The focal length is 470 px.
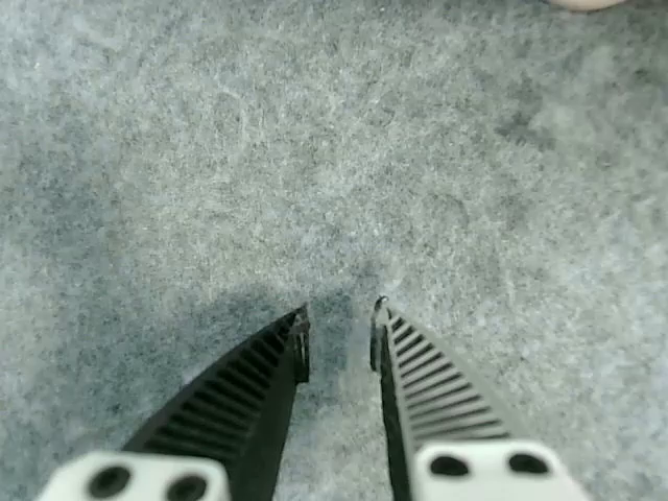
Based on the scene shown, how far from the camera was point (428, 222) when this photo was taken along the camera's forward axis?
131 millimetres

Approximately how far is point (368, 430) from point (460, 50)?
0.359ft

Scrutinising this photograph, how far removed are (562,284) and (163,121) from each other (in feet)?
0.411

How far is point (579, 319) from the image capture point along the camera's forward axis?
12.5 cm

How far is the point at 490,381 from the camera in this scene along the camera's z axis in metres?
0.129

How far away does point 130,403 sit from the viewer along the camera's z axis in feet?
0.506

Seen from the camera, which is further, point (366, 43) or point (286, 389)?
point (366, 43)

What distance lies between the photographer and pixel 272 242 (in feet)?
0.463

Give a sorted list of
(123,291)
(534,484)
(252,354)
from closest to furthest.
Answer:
1. (534,484)
2. (252,354)
3. (123,291)

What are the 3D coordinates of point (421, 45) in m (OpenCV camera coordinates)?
(0.024, -0.056, 0.129)

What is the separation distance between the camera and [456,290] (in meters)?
0.131

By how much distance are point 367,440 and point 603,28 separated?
0.418 ft

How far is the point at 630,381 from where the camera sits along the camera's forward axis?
4.82 inches

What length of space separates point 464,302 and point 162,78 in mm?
113

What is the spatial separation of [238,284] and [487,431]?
8.7cm

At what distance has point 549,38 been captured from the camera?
122mm

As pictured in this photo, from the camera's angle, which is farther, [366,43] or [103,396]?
[103,396]

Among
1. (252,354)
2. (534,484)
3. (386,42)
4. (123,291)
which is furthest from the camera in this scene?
(123,291)

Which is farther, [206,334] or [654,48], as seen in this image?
[206,334]

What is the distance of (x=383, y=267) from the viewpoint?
5.30 inches

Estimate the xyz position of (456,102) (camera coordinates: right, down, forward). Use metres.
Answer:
(0.033, -0.040, 0.128)

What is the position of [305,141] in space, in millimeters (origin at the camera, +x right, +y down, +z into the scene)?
(-8, -32, 137)
